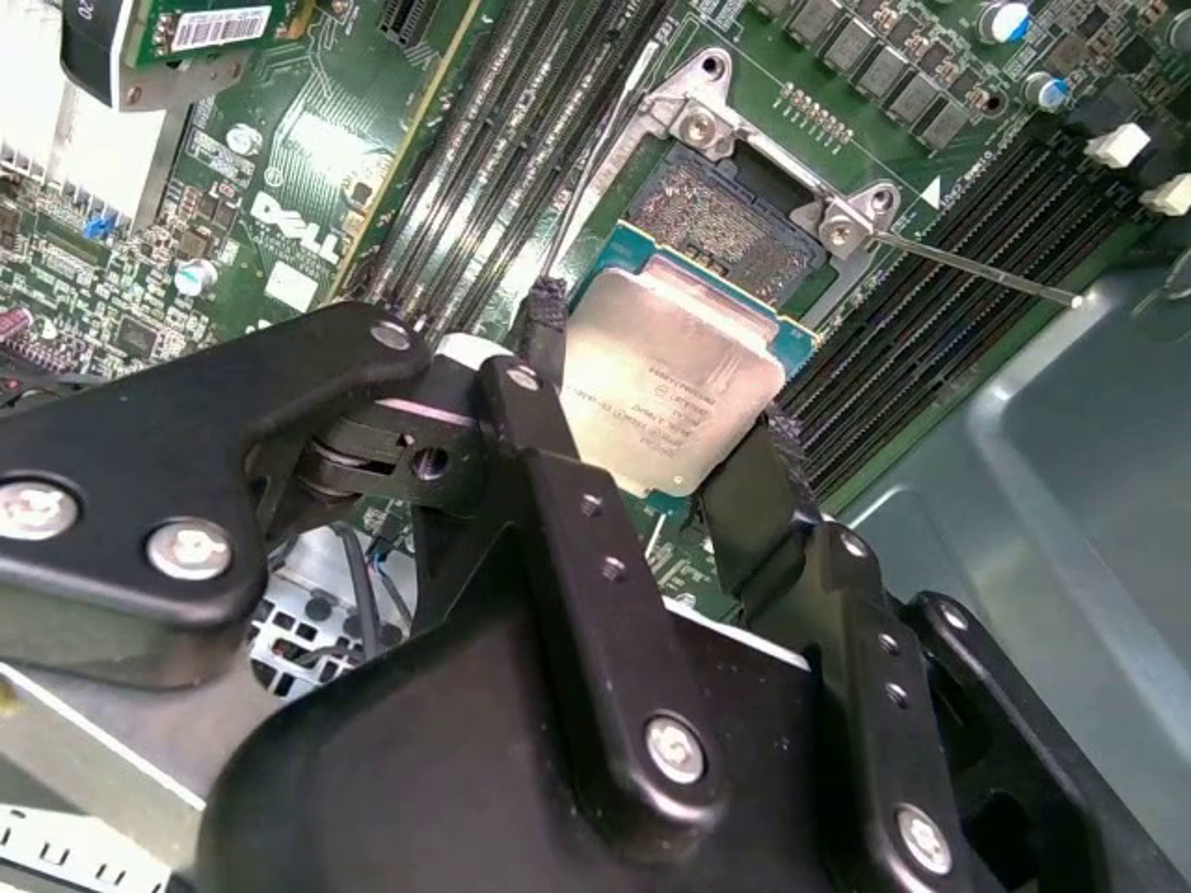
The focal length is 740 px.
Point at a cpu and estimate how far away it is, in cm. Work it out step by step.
Position in the image: (693, 400)
Edge pixels: (569, 314), (748, 429)
Span in pixels = sqrt((748 - 569)^2 + (429 - 314)^2) = 213 px
Real span ≈ 4.3 cm
Distance from the camera = focal length * real span / span in pixels = 740 * 4.3 / 213 = 14.9 cm
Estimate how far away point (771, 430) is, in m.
0.146
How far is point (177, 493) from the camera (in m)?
0.064
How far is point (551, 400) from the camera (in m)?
0.109
